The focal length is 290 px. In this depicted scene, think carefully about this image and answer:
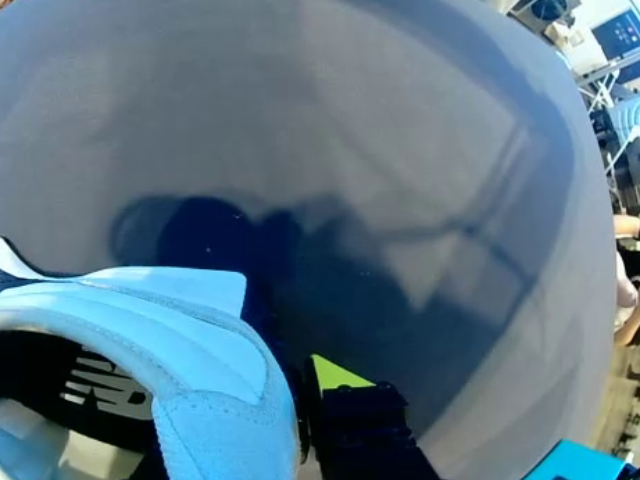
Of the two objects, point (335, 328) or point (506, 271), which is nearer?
point (335, 328)

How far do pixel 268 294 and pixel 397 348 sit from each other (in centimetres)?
8.6

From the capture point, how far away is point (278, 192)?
6.03 inches

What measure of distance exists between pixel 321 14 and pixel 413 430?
31.0cm

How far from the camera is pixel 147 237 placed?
130mm

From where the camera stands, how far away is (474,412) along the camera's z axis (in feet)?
0.610

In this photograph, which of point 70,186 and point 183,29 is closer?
point 70,186

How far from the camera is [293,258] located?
0.500 feet

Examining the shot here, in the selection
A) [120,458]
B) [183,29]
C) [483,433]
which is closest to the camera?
[120,458]

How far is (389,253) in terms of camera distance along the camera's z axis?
170 millimetres

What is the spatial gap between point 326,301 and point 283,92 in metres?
0.124

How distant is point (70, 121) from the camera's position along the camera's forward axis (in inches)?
4.64

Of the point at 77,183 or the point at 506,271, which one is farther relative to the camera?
the point at 506,271

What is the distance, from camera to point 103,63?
0.412ft

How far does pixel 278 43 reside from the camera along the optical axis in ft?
0.532

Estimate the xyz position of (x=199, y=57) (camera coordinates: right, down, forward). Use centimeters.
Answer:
(-7.1, -11.5, 14.6)

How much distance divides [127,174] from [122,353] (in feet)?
0.378

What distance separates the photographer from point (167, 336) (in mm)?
59

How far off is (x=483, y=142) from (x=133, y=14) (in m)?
0.291

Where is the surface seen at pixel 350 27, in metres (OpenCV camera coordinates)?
(0.029, -0.163, 0.182)

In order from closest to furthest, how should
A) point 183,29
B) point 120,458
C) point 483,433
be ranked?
point 120,458
point 183,29
point 483,433

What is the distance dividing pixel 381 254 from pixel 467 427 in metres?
0.171

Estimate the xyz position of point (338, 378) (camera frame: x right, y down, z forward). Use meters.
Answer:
(0.007, 0.047, 0.093)
